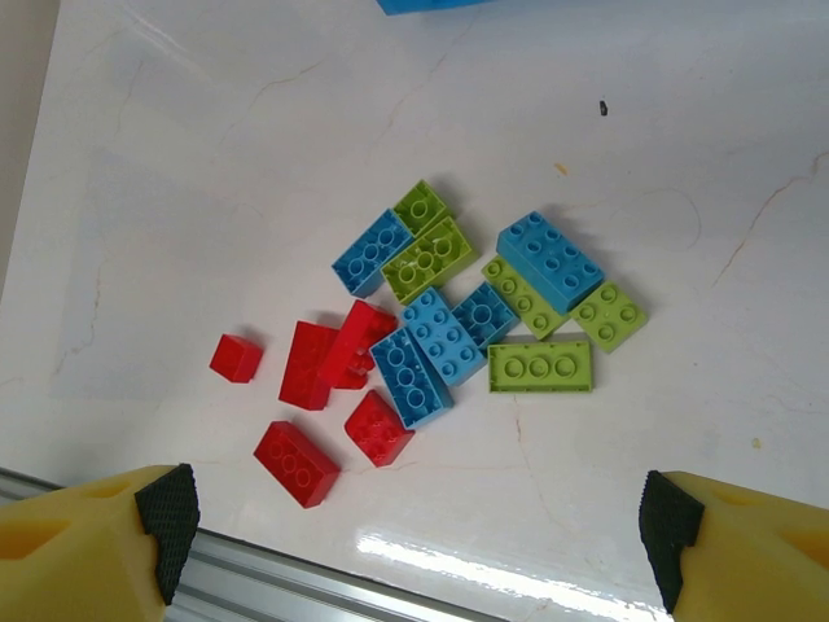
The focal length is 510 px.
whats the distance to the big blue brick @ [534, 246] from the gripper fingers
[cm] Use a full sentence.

The gap from the gripper tips to the big blue brick @ [534, 246] is around 24.4 centimetres.

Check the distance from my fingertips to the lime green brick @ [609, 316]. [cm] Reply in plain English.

Straight-line range from the fingertips to the lime green brick @ [609, 316]: 23.6 centimetres.

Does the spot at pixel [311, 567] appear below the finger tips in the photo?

Yes.

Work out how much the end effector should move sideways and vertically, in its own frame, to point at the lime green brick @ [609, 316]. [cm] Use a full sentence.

To line the gripper up with the lime green brick @ [609, 316] in its own frame, it should move 11.3 centimetres right and 6.5 centimetres down.

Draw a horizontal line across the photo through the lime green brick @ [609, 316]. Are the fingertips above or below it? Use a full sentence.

In the photo, the fingertips are below the lime green brick @ [609, 316].

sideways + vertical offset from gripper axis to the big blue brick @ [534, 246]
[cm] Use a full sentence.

To center the big blue brick @ [534, 246] on the tool axis, the gripper moves 7.2 centimetres right and 3.4 centimetres down.

